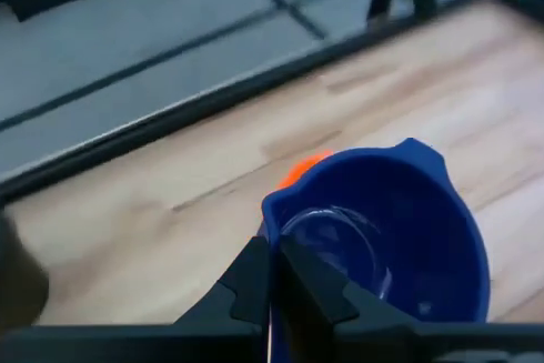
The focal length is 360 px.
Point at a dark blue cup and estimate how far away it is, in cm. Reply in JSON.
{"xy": [372, 208], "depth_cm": 13.5}
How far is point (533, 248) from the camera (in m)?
0.311
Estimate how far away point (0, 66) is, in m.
1.693
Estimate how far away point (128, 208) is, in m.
0.365
